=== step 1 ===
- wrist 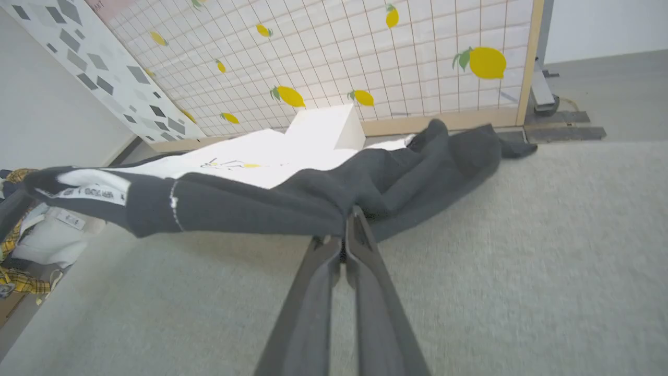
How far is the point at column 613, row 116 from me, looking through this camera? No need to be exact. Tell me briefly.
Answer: Depth: 24 inches.
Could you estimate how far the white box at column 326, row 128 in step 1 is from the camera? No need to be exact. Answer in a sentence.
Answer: I'd say 31 inches.
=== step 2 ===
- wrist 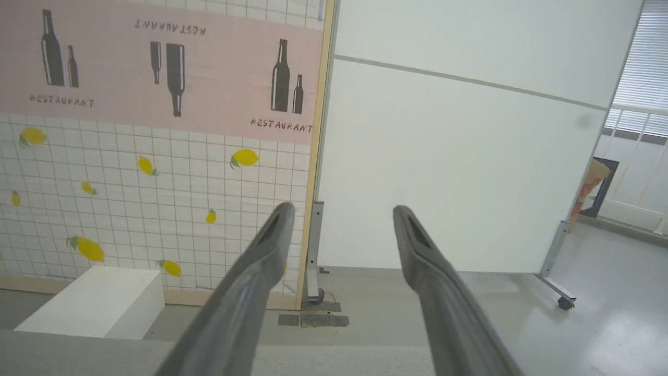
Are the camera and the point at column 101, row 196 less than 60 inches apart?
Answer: Yep.
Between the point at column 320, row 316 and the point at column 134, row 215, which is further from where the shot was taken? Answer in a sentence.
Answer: The point at column 320, row 316 is the farther one.
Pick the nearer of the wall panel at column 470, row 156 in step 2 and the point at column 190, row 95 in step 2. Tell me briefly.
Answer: Closer: the point at column 190, row 95 in step 2
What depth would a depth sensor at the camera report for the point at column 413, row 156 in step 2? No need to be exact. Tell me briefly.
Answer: 39 inches.
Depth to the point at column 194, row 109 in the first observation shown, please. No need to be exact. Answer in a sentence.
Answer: The camera is 44 inches from the point at column 194, row 109 in the first observation shown.
